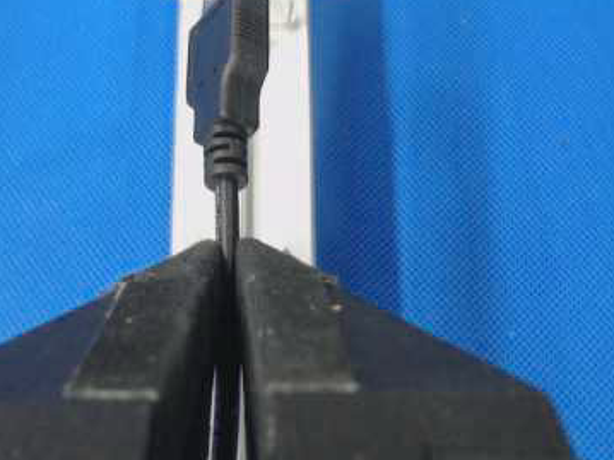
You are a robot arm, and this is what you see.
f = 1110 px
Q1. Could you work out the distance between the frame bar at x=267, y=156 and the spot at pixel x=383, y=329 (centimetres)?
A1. 12.0 cm

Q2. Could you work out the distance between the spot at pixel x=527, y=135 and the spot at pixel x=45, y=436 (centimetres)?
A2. 20.2 cm

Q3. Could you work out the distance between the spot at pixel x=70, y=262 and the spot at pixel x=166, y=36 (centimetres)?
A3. 6.4 cm

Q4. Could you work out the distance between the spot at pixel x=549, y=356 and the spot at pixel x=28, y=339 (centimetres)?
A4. 16.0 cm

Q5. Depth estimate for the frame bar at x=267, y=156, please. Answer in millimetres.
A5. 231 mm

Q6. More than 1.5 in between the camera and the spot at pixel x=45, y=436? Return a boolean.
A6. true

